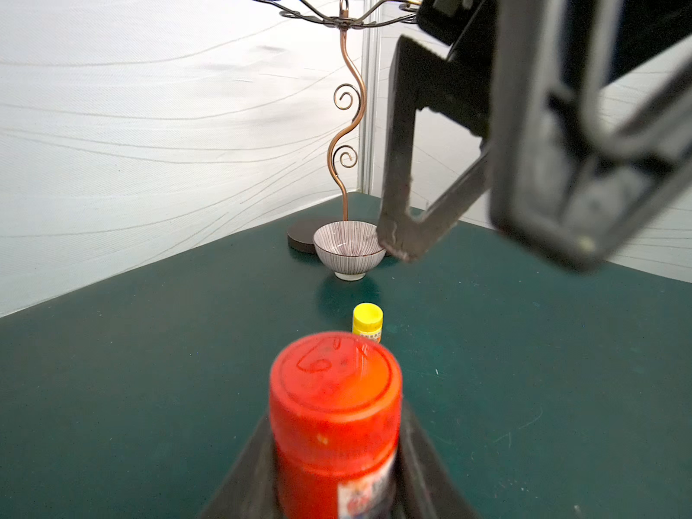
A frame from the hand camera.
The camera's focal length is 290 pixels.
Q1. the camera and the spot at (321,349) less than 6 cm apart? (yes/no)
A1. no

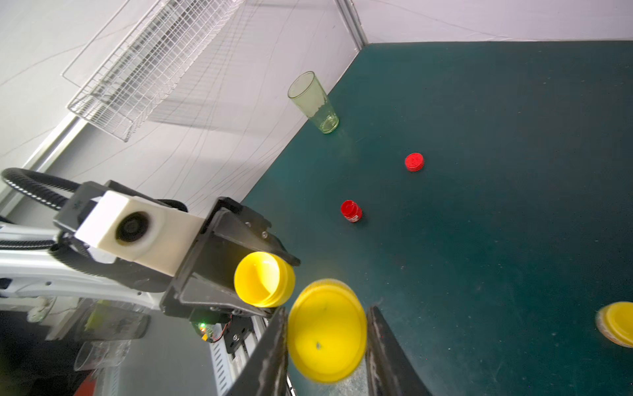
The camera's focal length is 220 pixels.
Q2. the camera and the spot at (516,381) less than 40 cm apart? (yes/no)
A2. yes

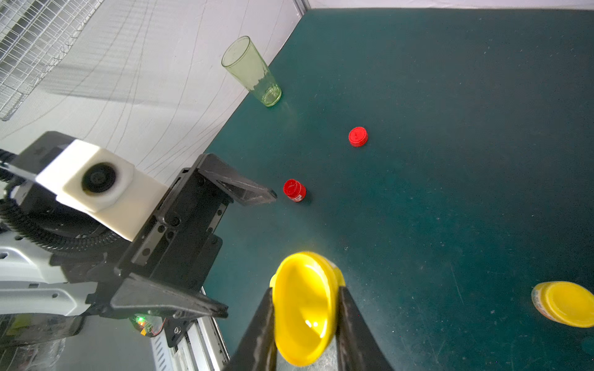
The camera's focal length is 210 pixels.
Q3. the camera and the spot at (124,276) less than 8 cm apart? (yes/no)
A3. no

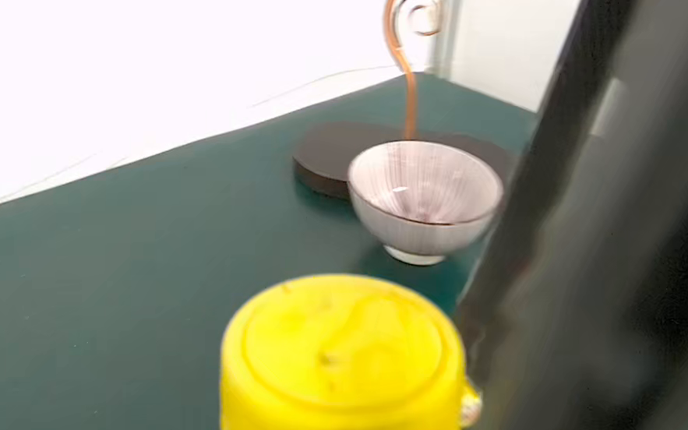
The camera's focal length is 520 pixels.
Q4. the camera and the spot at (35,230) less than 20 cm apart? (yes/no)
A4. no

